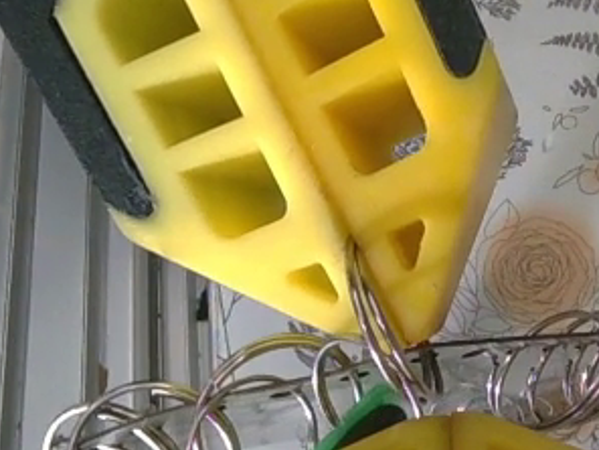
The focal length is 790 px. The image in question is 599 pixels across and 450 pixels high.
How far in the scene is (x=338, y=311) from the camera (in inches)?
3.94

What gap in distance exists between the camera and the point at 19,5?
0.098 meters

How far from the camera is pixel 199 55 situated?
0.308 feet

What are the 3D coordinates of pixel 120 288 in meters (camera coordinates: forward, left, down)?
(0.304, 0.063, 0.022)

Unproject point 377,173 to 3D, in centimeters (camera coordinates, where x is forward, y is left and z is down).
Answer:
(9.5, -0.9, -0.6)

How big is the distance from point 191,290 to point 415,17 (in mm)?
226

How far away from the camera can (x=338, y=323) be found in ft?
0.330

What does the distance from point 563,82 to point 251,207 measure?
0.685ft

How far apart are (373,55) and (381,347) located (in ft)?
0.116

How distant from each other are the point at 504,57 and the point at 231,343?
0.144 meters

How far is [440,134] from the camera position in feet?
0.301

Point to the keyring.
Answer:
[597, 363]

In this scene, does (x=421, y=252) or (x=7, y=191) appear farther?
(x=7, y=191)

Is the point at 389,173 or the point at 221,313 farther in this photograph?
the point at 221,313

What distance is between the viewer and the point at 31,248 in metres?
0.317

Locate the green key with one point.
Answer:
[361,406]

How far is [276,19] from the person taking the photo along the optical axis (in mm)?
92

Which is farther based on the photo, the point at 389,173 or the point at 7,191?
the point at 7,191

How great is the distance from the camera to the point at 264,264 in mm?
100
